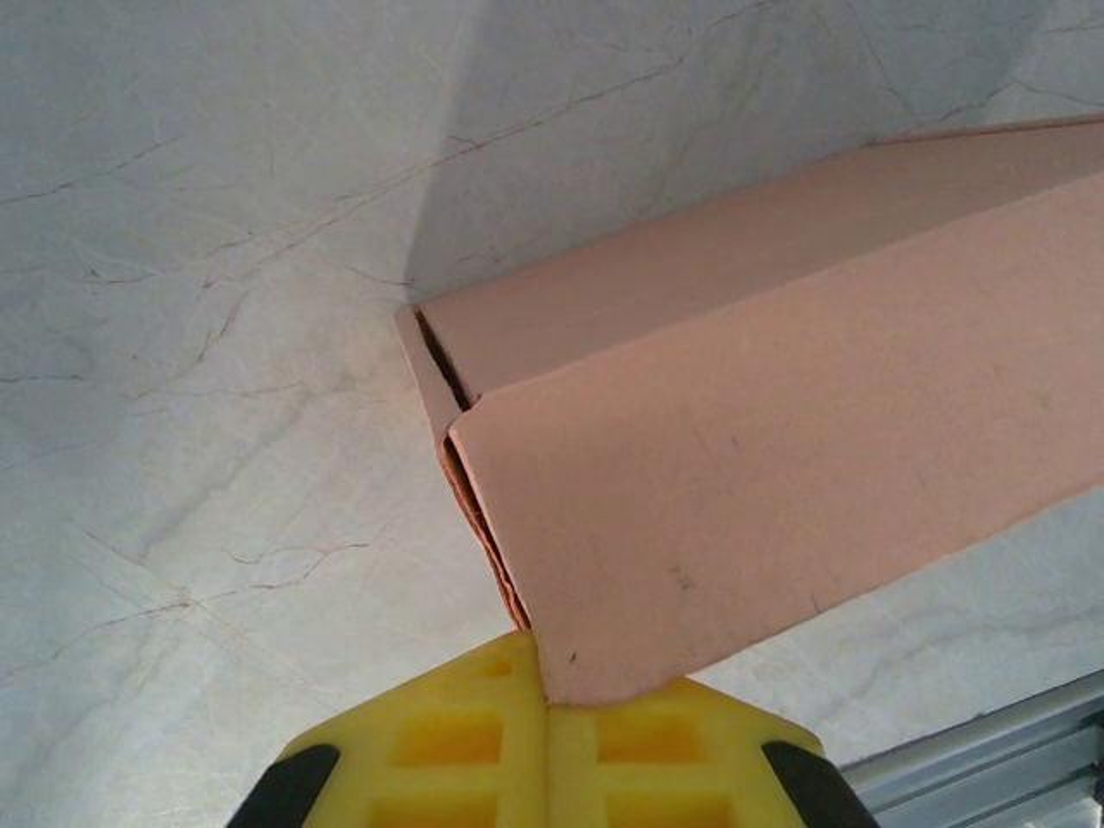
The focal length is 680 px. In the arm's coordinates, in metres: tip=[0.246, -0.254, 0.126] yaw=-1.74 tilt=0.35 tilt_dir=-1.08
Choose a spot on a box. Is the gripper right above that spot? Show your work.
Box: pixel (721, 418)
Going straight down, the gripper lands at: (439, 452)
Error right in the image ≈ 0.024 m
Error up in the image ≈ 0.033 m
Image right, in the arm's axes = (cos(yaw), sin(yaw)) = (cos(-1.74), sin(-1.74)) = (-0.168, -0.986)
Image up, in the arm's axes = (-sin(yaw), cos(yaw)) = (0.986, -0.168)
Move = error right * image right + error up * image up = 0.024 * (-0.168, -0.986) + 0.033 * (0.986, -0.168) = (0.029, -0.029) m
Target = tip + move = (0.246, -0.254) + (0.029, -0.029) = (0.275, -0.283) m
Length of the move = sqrt(0.029^2 + (-0.029)^2) = 0.041 m
Lined up (within 0.02 m)? 0.041 >= 0.02, so no
